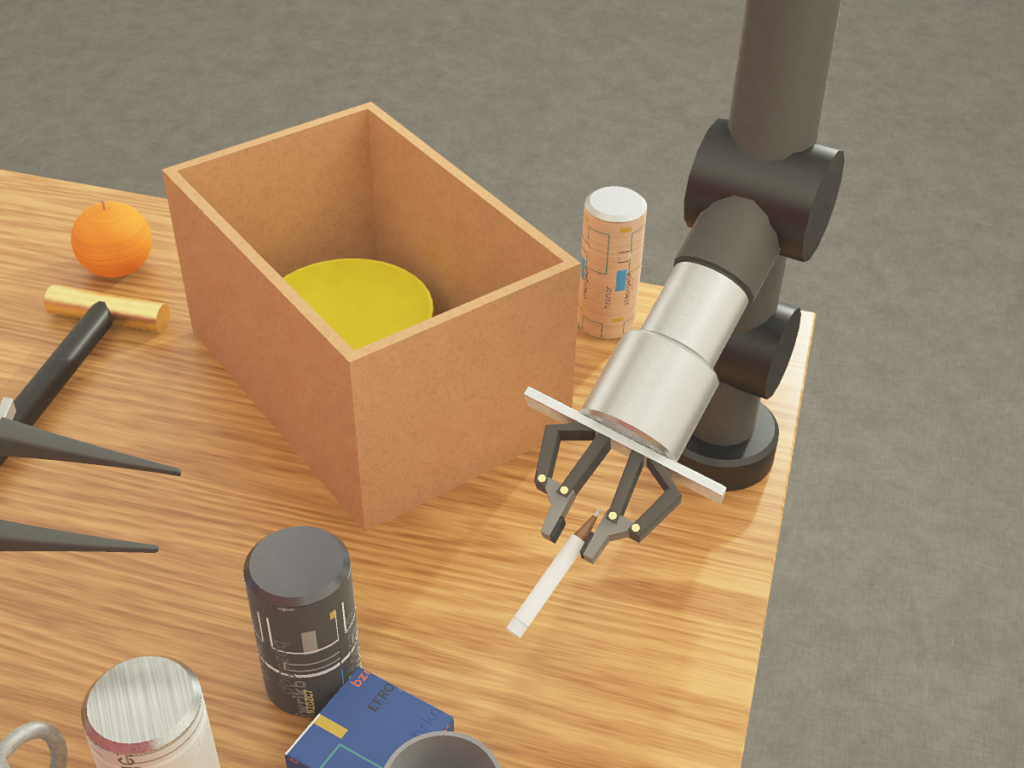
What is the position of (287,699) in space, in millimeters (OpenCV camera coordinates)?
(-147, 207, 834)

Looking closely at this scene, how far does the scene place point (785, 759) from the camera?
6.246 feet

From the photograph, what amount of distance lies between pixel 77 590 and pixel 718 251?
1.713 ft

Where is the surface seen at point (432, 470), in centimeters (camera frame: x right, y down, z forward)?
(-6.1, 6.7, 98.1)

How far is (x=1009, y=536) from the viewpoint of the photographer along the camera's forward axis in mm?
2251

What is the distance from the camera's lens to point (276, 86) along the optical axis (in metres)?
3.454

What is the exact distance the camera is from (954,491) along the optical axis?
233.2cm

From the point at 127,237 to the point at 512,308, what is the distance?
438 mm

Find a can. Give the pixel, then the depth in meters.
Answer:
(611,261), 1.092 meters

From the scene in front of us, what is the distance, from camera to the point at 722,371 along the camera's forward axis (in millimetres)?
943

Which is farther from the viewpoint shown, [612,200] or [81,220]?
[81,220]

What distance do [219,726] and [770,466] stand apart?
1.527ft

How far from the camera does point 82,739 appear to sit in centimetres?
83.2

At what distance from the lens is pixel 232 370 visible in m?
1.098

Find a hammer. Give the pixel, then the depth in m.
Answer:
(82, 340), 1.106 m

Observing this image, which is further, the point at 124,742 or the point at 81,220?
the point at 81,220

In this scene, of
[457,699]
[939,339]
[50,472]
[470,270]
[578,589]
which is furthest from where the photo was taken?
[939,339]

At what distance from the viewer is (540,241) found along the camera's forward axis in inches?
38.27

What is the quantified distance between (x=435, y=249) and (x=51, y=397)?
0.348 meters
